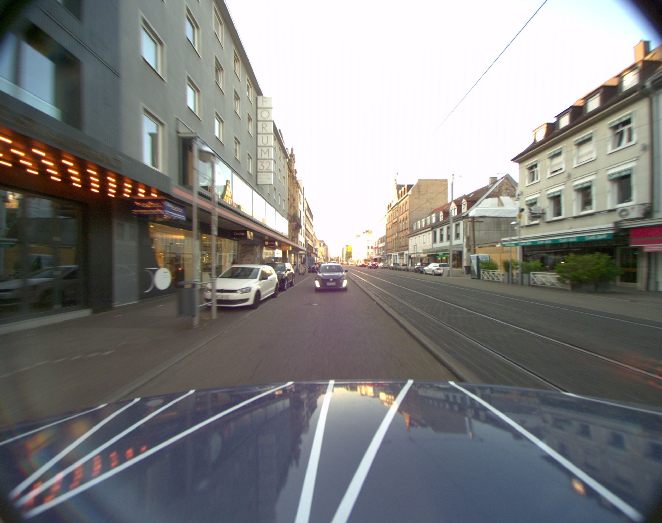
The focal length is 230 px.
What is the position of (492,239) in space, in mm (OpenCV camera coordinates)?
(19653, -3062, 28489)

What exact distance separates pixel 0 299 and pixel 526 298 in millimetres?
19097

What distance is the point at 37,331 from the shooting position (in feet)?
17.1

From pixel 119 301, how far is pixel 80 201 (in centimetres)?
301

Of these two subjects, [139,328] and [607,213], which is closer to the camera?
[139,328]

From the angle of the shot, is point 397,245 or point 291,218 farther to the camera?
point 397,245

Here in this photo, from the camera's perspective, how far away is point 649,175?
12.0 metres

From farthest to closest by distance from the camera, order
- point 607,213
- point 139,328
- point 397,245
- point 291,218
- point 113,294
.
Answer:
point 397,245
point 291,218
point 607,213
point 113,294
point 139,328

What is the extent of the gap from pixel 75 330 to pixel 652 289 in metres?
23.3

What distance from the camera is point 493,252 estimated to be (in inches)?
935

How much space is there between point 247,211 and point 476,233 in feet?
86.9

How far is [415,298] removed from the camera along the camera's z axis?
9.83 meters

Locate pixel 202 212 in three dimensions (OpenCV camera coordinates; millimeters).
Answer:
(-4849, -1916, 8690)

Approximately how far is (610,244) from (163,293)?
77.1 feet

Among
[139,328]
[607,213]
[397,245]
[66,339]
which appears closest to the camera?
[66,339]

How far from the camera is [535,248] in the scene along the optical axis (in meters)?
18.9

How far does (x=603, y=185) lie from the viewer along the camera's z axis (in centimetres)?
1410

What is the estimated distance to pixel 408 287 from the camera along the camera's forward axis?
1374 cm

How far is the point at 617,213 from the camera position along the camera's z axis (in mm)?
12904

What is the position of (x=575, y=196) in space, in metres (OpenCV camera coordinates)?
(16.42, -4.59, 15.73)

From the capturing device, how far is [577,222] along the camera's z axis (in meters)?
15.6

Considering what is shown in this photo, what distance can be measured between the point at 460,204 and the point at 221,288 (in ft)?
113

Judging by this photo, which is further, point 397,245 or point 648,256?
point 397,245
